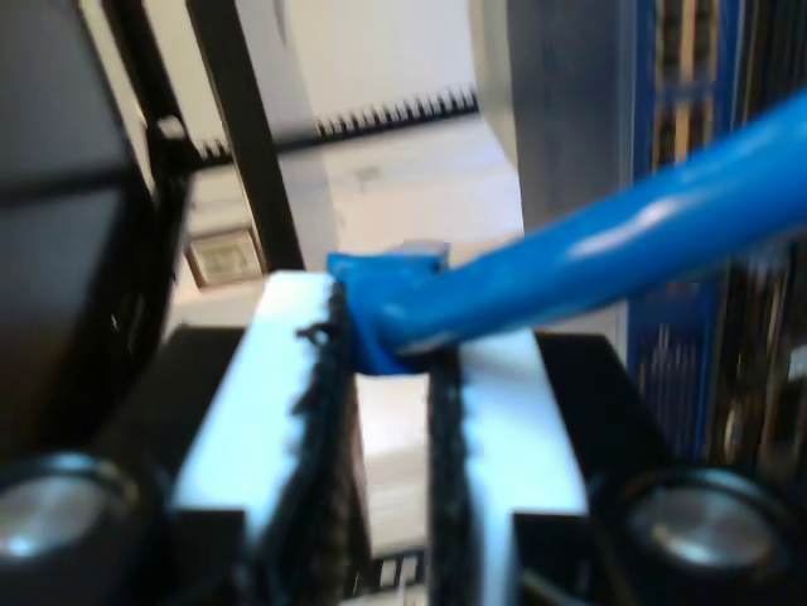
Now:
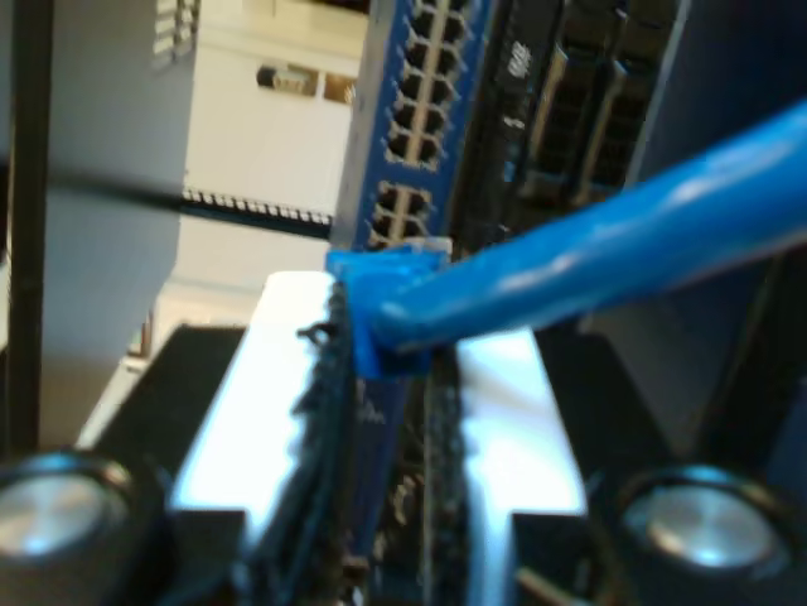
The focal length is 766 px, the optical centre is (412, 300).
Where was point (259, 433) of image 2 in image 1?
moved
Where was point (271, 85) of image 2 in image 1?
out of view
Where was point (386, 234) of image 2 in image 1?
hidden
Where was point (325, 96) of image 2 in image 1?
out of view
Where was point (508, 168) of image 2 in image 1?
out of view
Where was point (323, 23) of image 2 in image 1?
out of view
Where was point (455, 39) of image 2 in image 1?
out of view
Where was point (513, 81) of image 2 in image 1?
out of view
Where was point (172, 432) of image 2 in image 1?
on the gripper
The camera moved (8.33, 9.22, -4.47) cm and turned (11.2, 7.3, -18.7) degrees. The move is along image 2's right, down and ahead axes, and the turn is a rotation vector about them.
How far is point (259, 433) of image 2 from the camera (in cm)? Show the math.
Same point in image 1: it moved, so can't triangulate
Depth ≈ 7.3 cm
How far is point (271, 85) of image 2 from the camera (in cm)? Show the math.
Same point in image 1: out of view, so can't triangulate
Depth ≈ 259.5 cm
